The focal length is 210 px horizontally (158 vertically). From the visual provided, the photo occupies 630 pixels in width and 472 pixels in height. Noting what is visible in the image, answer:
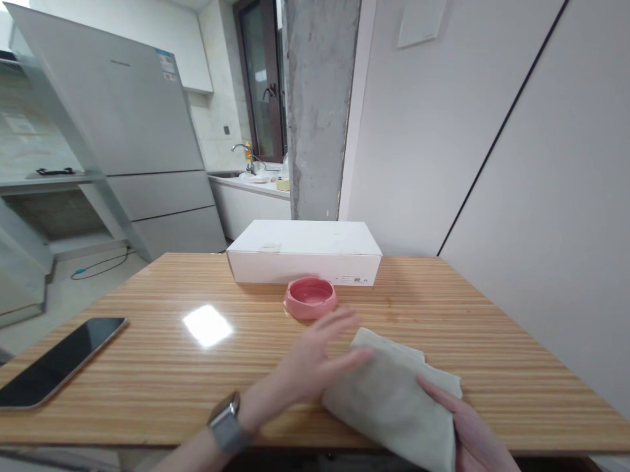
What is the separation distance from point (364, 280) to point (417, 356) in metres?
0.204

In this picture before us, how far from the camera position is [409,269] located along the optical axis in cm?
58.0

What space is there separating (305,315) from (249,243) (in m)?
0.242

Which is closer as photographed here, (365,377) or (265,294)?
(365,377)

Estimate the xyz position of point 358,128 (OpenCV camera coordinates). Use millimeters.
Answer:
(135, -448, 632)

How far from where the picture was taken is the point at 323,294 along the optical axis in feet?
1.537

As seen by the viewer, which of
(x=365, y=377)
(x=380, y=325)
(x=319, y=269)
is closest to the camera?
(x=365, y=377)

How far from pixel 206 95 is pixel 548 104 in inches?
99.39

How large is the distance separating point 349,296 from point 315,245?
0.173 metres

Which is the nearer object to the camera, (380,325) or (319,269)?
(380,325)

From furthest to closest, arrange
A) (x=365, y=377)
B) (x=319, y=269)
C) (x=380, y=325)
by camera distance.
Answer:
(x=319, y=269) → (x=380, y=325) → (x=365, y=377)

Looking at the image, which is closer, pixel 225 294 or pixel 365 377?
pixel 365 377

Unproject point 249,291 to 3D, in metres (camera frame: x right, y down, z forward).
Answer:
(-0.157, 0.177, 0.498)

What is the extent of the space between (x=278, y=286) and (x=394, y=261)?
346mm

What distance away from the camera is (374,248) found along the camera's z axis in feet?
1.524

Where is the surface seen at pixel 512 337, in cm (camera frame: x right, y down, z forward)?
(36.2, 24.6, 38.0)

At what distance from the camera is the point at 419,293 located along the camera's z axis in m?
0.489

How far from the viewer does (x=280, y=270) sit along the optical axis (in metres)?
0.482

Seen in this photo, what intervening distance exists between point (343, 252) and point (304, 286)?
132 mm

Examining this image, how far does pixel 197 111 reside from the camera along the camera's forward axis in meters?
2.068

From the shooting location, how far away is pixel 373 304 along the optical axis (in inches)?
17.71

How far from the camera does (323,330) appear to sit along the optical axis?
26.7 cm

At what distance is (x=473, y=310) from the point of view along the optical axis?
44.4 centimetres
